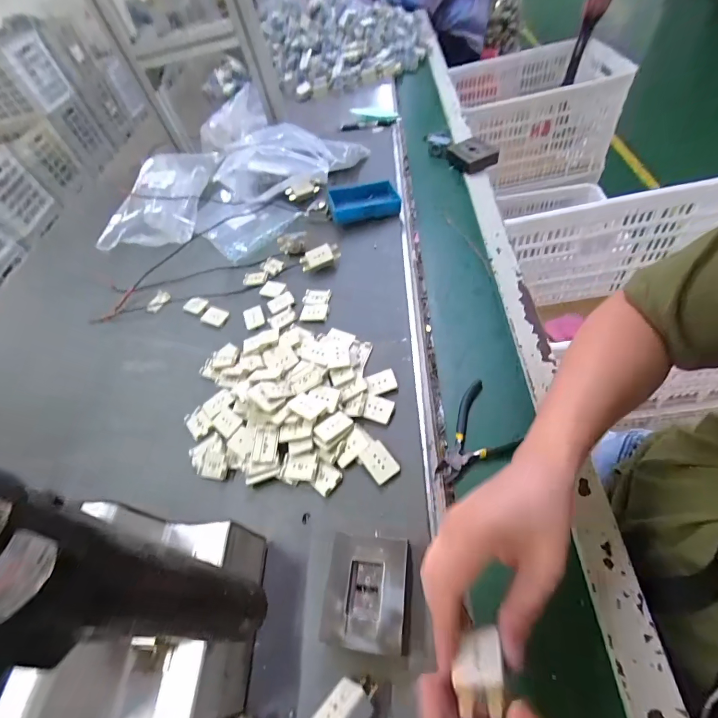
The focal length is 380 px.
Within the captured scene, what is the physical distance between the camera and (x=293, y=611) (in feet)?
1.126

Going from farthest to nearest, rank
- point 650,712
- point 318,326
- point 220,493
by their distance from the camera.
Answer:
point 318,326
point 220,493
point 650,712

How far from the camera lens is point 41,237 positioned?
1.776m

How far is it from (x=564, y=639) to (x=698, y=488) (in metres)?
0.168

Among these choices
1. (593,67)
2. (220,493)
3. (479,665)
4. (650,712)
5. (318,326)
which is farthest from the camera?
(593,67)

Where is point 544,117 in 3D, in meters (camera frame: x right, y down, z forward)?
(0.610, -0.796, 1.254)

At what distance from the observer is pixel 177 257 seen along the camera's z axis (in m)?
0.654

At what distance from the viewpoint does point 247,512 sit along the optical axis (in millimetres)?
394

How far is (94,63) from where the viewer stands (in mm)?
1991

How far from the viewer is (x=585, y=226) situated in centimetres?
84.0

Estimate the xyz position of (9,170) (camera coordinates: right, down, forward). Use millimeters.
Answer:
(-1514, -818, 1648)

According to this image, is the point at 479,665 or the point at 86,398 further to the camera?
the point at 86,398

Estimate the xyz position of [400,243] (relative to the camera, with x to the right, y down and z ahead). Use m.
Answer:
(0.064, -0.178, 0.583)

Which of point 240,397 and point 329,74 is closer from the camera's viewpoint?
point 240,397

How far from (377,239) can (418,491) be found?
15.25 inches

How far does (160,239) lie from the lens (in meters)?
0.688

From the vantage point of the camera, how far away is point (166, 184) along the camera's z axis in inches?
27.82

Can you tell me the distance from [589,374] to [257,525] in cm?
33.6

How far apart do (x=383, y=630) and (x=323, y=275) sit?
44.3cm

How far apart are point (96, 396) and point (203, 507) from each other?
26.7 cm

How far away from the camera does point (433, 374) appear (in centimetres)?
49.3

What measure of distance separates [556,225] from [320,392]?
2.313 feet
